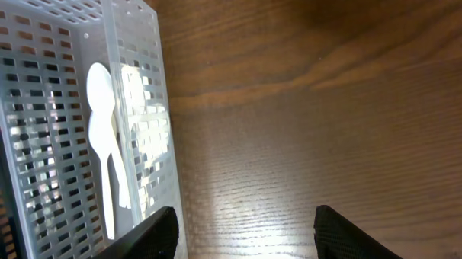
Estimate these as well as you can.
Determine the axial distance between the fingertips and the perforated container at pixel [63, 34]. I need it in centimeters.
Looks like 22.7 cm.
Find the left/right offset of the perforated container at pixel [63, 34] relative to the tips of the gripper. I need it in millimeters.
From here, 204 mm to the left.
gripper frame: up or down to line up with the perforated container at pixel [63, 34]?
It's up in the gripper's frame.
